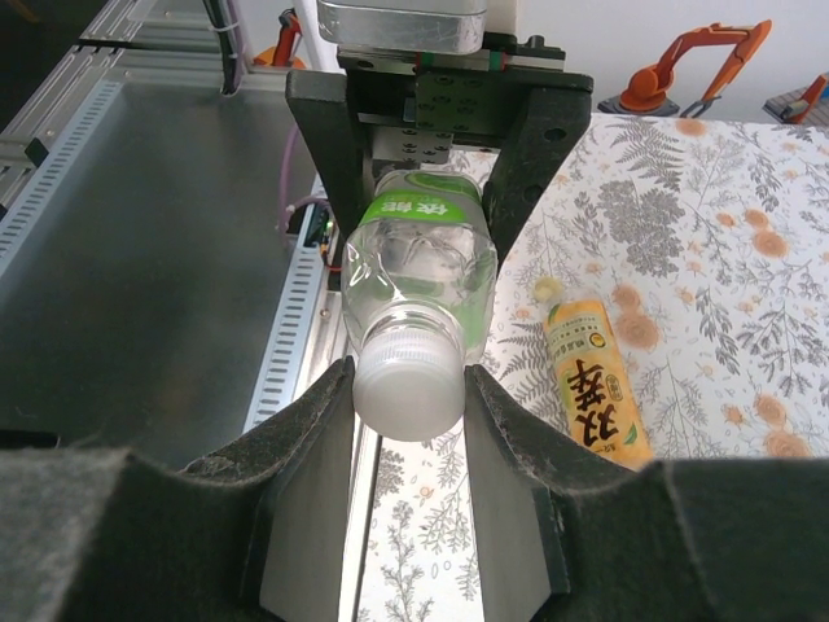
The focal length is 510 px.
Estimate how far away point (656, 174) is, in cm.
67.0
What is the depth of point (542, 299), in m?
0.564
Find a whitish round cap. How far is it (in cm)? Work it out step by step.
Location: (409, 391)
Opposite edges: (409, 328), (409, 441)
Apparent span = 441 - 328 = 113 px
True span ≈ 3.2 cm
Distance from the camera = focal length · true span / apparent span = 510 · 3.2 / 113 = 14.4 cm
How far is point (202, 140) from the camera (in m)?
0.714
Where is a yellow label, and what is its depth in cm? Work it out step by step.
Location: (588, 363)
Opposite edges: (560, 395), (626, 374)
Apparent span = √((626 - 560)² + (395 - 374)²) = 69 px
True span ≈ 6.0 cm
Distance from the camera = focal length · true span / apparent span = 510 · 6.0 / 69 = 44.3 cm
